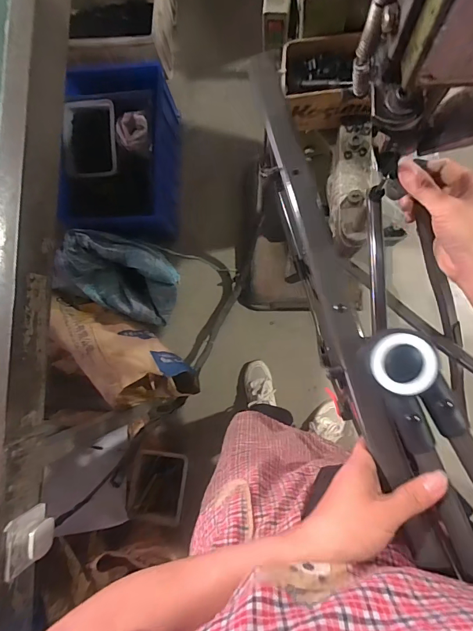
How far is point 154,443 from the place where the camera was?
1332 mm

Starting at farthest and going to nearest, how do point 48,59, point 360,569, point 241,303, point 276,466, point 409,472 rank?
point 241,303, point 48,59, point 276,466, point 409,472, point 360,569

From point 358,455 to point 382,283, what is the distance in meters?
0.177

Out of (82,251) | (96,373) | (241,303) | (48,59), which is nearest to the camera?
(48,59)

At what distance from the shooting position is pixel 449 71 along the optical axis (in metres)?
0.175

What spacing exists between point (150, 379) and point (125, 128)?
0.787 m

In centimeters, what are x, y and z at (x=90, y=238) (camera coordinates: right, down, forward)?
(-45.3, -23.9, 121.1)

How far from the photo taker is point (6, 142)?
0.642 m

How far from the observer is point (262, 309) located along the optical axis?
4.396 feet

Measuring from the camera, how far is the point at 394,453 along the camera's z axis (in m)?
0.351

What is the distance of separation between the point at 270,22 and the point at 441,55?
49.4 cm

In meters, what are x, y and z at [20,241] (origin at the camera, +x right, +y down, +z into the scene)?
(-0.346, -0.118, 0.624)

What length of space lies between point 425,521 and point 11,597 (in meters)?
0.613

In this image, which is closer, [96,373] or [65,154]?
[96,373]

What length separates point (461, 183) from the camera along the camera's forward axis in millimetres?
356

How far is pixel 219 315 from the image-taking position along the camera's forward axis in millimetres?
1290

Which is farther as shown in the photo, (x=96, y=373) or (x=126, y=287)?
(x=126, y=287)

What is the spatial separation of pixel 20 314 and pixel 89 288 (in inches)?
24.73

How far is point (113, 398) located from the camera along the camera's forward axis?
3.319 ft

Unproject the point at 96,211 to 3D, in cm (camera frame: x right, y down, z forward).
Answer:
(-46.0, -34.2, 127.9)

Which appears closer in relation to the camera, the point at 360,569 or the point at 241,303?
the point at 360,569

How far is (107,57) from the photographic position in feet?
4.325

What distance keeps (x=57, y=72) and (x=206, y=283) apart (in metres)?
0.777
